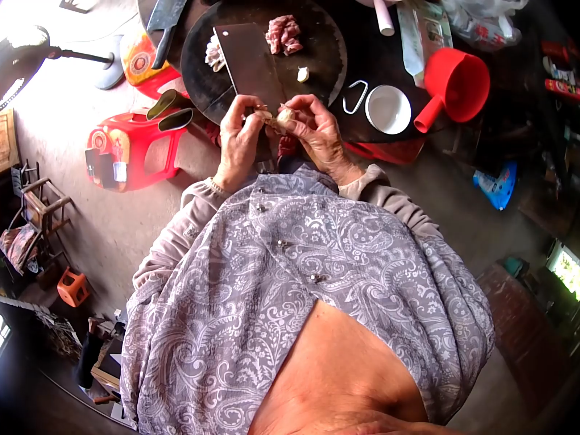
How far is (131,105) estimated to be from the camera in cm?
97.4

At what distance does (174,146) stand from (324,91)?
2.980 feet

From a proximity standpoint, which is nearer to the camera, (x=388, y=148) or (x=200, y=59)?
(x=200, y=59)

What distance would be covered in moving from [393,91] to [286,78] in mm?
260

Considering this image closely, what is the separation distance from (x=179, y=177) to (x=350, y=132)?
3.589ft

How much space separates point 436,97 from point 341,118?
0.254m

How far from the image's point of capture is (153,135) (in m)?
0.791

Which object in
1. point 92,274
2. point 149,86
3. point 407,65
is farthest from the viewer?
point 92,274

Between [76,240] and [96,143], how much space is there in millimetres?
1406

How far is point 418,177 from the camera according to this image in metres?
1.423

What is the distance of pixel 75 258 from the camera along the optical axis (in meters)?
1.433

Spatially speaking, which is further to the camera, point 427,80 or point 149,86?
point 149,86

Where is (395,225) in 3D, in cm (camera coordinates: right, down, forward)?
(12.0, 0.9, 23.4)

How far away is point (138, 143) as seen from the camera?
2.436ft

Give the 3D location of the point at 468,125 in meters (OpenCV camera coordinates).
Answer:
(1.174, -0.584, 1.006)

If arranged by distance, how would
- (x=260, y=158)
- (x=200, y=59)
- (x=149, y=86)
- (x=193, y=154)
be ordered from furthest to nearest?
1. (x=193, y=154)
2. (x=149, y=86)
3. (x=200, y=59)
4. (x=260, y=158)

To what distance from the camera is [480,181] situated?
1.279 m

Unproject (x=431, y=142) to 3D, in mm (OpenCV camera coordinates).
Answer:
(988, -510, 1255)

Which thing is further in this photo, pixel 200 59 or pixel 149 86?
pixel 149 86

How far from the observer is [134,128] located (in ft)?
2.318

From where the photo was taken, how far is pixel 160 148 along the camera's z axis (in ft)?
3.731

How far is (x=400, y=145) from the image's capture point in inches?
31.50

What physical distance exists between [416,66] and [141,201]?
1.628m
